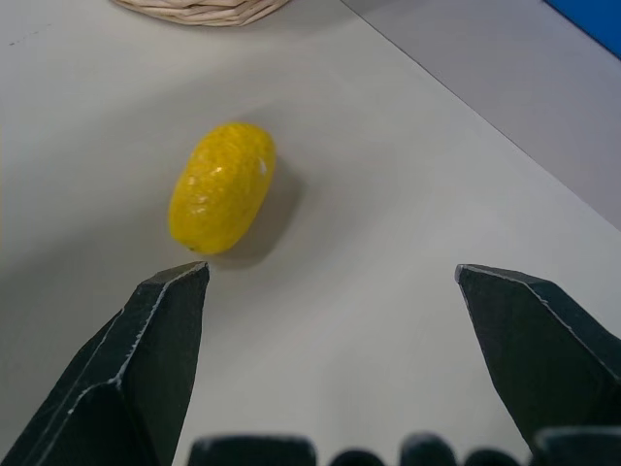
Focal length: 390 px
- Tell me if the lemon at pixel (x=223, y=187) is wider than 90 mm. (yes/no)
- no
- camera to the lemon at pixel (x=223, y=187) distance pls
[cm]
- 18.7 cm
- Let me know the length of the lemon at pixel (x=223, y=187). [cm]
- 7.4 cm
